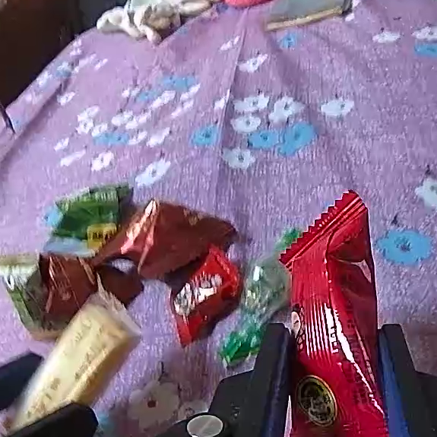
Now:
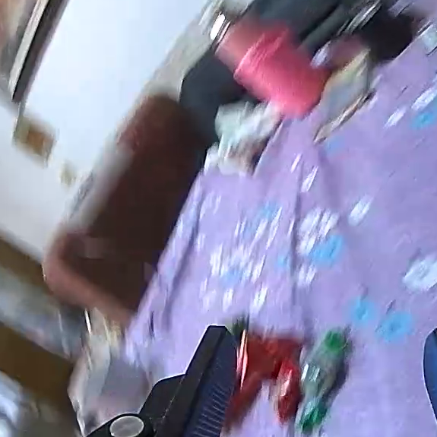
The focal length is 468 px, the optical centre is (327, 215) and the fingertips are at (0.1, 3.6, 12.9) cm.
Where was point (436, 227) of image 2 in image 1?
out of view
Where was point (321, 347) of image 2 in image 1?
[273, 248]
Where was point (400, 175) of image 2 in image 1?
[400, 88]
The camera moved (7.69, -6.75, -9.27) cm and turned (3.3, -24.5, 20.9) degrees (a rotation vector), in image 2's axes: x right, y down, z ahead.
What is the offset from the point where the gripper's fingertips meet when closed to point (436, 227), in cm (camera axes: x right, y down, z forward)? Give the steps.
Match in image 1: out of view, so can't triangulate
Depth by eye ≈ 28.2 cm
Right of the camera = (x - centre x) * depth / focal length = (436 - 327) * 28.2 / 468 = 6.6 cm
Down from the camera = (y - centre y) * depth / focal length = (227 - 215) * 28.2 / 468 = 0.7 cm
From the fingertips = (right, down, depth) - fingertips = (6.6, 0.7, 28.2) - (0.1, 3.6, 12.9) = (6.5, -2.9, 15.3) cm
Would the fingertips close on that exact spot? no
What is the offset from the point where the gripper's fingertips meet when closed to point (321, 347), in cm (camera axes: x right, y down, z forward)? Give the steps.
Match in image 1: (273, 248)
Lens distortion: small
Without the rotation = (273, 248) rotated by (-3.3, 24.5, -20.9) degrees = (496, 257)
Disparity in x = 496 - 321 = 175 px
Pixels from centre = 496 - 327 = 169 px
Depth = (focal length * move right - pixels from centre * move ahead) / disparity = (468 * 7.69 - 169 * (-9.27)) / 175 = (3598.92 - (-1566.63)) / 175 = 5165.55 / 175 = 29.5 cm
Right of the camera ≈ -0.3 cm
Down from the camera ≈ 8.6 cm
From the fingertips = (right, down, depth) - fingertips = (-0.3, 8.6, 29.5) - (0.1, 3.6, 12.9) = (-0.4, 5.0, 16.6) cm
Would the fingertips close on that exact spot? no
